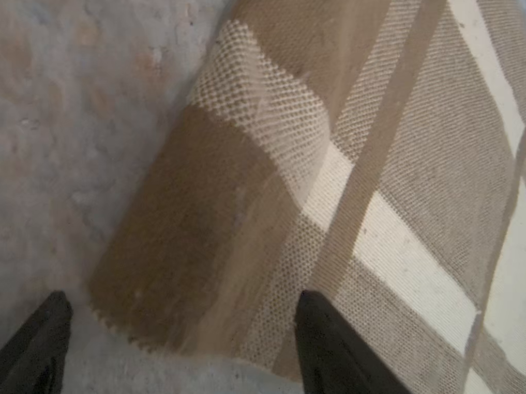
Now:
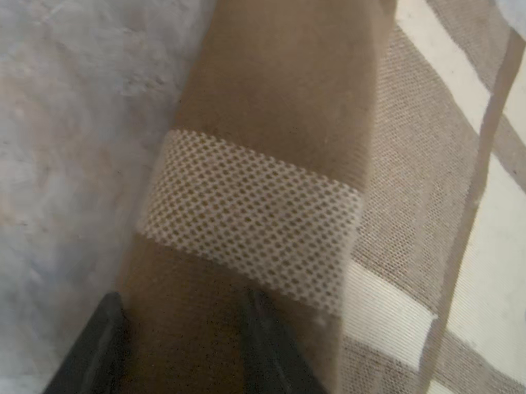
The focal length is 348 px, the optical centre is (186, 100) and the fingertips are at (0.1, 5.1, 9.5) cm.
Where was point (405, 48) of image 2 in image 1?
[478, 81]
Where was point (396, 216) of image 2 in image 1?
[461, 223]
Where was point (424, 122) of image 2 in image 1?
[484, 145]
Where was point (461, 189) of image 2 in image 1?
[501, 205]
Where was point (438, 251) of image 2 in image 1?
[483, 256]
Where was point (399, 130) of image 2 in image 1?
[468, 149]
